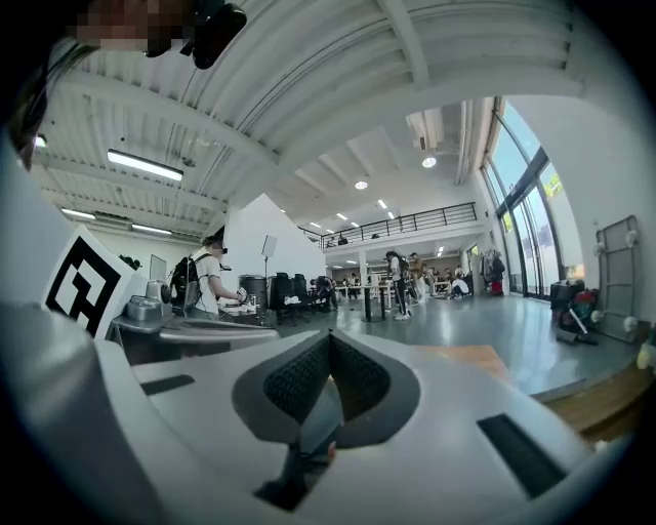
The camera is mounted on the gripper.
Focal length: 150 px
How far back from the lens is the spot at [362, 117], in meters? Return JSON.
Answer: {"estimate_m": 1.20}
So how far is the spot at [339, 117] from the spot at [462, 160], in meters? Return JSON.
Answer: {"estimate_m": 5.15}
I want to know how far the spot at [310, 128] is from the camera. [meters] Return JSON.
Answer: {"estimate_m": 1.53}
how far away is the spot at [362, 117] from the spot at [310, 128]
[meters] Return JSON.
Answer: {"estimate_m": 0.67}
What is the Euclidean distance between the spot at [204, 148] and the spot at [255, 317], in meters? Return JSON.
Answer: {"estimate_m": 2.37}
